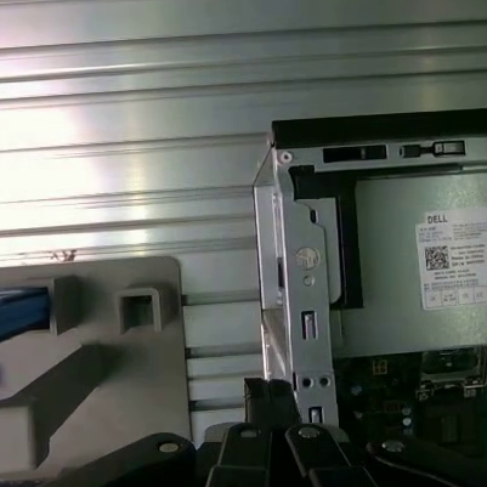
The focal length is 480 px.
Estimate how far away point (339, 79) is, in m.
0.37
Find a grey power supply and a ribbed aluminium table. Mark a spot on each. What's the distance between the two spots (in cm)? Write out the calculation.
Grey power supply: pixel (473, 259), depth ≈ 20.9 cm
Ribbed aluminium table: pixel (97, 63), depth ≈ 36.9 cm
Offset in the image plane ≈ 25.2 cm
Depth offset = 36.9 - 20.9 = 16.0 cm
Distance = √(offset in the image plane² + depth offset²) = √(25.2² + 16.0²) = 29.9 cm
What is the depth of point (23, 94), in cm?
36.7
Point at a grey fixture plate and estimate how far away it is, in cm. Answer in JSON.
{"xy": [97, 379], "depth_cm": 34.7}
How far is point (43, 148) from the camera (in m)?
0.37
